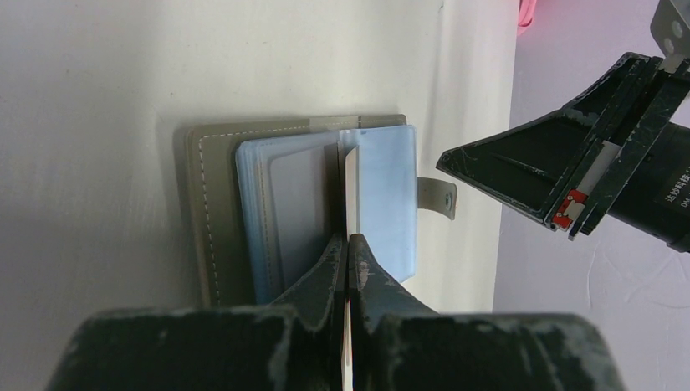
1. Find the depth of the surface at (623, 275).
Depth: 53.5 centimeters.
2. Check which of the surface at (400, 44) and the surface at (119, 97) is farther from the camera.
The surface at (400, 44), by depth.
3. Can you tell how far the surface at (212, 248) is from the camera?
It's roughly 11.0 centimeters from the lens.
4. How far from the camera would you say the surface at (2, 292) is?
Around 7.5 centimeters.
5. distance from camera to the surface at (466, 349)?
Looks like 3.1 centimeters.
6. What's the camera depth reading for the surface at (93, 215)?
Around 8.8 centimeters.
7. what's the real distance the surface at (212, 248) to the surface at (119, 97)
Just about 4.7 centimeters.
